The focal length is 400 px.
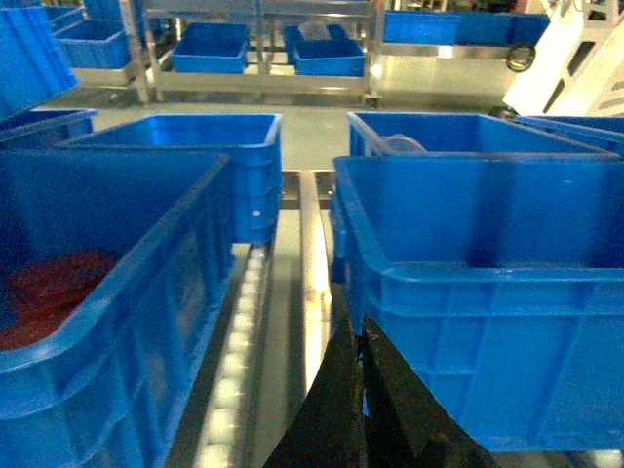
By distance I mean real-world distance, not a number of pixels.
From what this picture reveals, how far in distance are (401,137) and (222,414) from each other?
2.020 feet

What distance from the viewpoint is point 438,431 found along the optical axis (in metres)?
0.07

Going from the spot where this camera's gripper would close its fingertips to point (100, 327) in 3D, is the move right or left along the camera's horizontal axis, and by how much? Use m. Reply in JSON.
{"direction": "left", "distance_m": 0.123}

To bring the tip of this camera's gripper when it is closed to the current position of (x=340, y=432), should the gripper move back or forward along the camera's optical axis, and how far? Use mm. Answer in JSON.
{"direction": "back", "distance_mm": 32}

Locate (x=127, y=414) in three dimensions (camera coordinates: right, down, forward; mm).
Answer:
(-119, 104, 239)

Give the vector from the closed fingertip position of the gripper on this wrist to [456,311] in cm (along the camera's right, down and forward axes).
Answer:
(7.4, 1.9, 14.4)

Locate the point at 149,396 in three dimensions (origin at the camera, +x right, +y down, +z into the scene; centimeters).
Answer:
(-11.8, 10.5, 26.9)

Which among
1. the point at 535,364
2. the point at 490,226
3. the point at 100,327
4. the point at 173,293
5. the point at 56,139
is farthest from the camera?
the point at 56,139

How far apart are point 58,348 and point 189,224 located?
206 millimetres

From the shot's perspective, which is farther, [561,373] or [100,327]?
[561,373]

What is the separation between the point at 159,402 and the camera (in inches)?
11.65

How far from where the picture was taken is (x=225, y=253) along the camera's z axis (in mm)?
529

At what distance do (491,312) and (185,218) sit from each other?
0.850ft

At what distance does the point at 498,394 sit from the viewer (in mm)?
282

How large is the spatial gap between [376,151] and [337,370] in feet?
1.80

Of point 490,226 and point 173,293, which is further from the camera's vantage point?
point 490,226

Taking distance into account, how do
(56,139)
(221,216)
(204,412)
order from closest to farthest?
(204,412), (221,216), (56,139)

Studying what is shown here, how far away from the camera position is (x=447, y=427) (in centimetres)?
6.9

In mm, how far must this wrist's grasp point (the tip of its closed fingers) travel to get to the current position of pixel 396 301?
149

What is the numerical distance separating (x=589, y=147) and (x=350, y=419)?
0.73 m

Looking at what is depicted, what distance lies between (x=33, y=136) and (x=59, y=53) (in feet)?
0.82

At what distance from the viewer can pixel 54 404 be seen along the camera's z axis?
0.17 meters

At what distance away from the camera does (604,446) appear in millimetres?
304

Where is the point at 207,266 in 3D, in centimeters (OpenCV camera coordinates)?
(-13.2, 2.7, 45.3)

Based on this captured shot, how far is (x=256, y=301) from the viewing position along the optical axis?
20.47 inches

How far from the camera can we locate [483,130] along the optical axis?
3.169 ft

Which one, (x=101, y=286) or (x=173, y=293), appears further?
(x=173, y=293)
